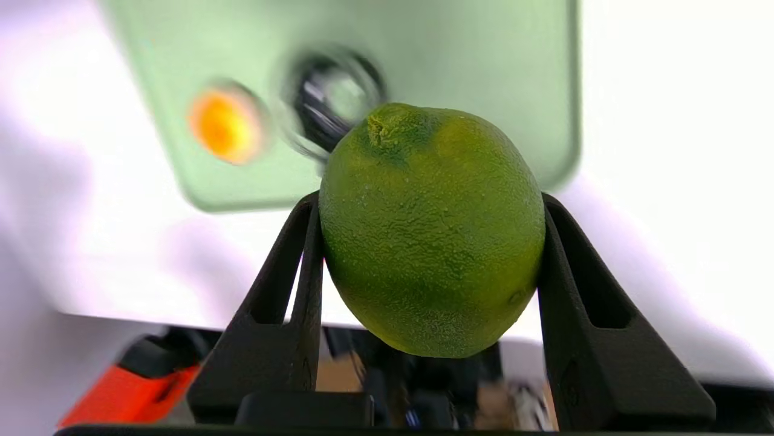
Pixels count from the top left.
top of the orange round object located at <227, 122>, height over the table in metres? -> 0.033 m.
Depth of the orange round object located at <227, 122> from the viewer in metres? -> 0.334 m.
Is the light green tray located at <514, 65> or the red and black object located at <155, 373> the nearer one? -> The light green tray.
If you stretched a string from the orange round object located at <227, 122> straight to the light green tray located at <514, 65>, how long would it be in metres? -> 0.235 m.
